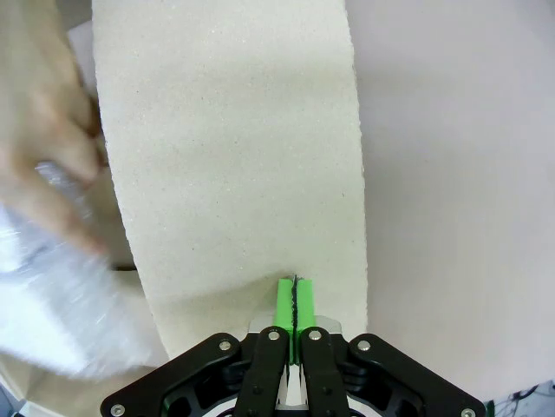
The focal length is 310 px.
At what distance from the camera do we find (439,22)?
0.17 m

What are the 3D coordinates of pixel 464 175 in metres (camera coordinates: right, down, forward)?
(0.138, -0.029, 0.204)

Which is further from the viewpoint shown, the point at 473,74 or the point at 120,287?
the point at 120,287

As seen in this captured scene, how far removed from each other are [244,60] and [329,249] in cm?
9.5

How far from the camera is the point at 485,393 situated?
0.889ft

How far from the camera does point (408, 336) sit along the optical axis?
25.2cm

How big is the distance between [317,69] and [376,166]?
10.4cm

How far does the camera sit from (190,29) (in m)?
0.11

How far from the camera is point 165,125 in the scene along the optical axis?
0.414ft

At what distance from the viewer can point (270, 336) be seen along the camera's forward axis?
103 millimetres

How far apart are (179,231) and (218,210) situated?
20 mm

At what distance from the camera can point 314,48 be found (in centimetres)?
12.1

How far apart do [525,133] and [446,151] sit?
0.08m

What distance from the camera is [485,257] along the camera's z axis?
0.22 metres

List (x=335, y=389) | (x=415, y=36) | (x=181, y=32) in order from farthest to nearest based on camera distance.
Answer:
1. (x=415, y=36)
2. (x=181, y=32)
3. (x=335, y=389)

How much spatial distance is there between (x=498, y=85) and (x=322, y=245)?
0.18 m

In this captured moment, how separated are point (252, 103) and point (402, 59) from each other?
12.5 cm

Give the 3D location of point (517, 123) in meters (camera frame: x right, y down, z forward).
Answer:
(0.184, -0.071, 0.185)

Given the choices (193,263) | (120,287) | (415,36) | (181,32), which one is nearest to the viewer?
(181,32)

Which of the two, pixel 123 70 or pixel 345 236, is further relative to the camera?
pixel 345 236

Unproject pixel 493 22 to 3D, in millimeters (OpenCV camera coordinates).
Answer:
(162, -145, 163)

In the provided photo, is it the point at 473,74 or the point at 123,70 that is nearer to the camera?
the point at 123,70

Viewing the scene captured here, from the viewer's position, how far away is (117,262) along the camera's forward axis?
0.26 meters
